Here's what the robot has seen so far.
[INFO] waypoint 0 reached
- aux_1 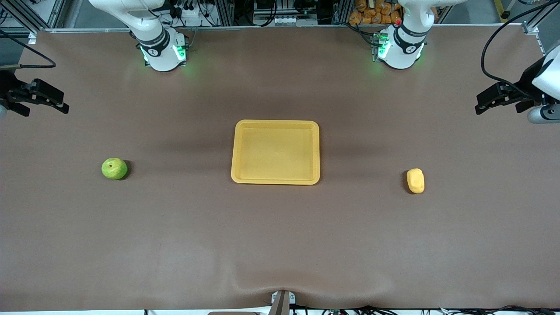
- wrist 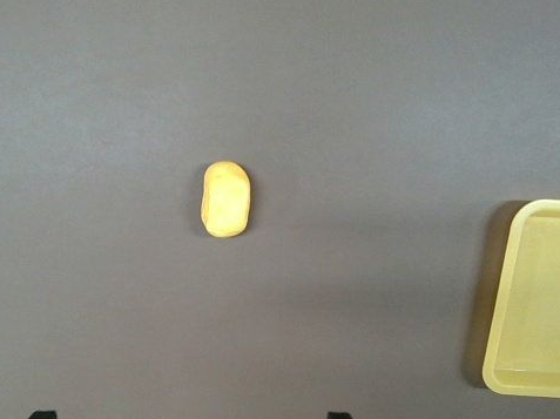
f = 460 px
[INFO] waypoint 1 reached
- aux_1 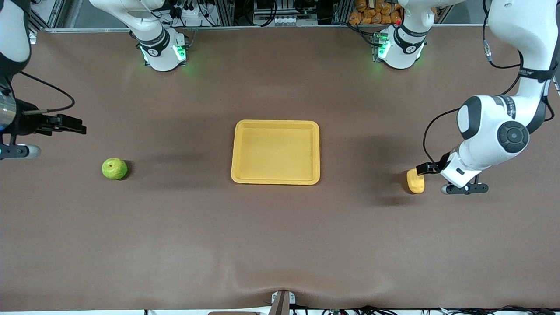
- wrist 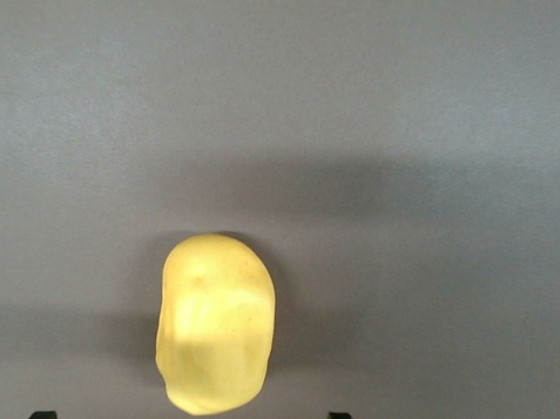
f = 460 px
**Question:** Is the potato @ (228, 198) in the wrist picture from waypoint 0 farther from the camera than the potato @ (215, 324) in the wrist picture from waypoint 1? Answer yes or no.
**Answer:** Yes.

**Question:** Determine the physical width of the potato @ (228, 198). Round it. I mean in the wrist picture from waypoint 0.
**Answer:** 6 cm.

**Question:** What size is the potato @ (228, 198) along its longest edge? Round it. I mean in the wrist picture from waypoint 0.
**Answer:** 9 cm.

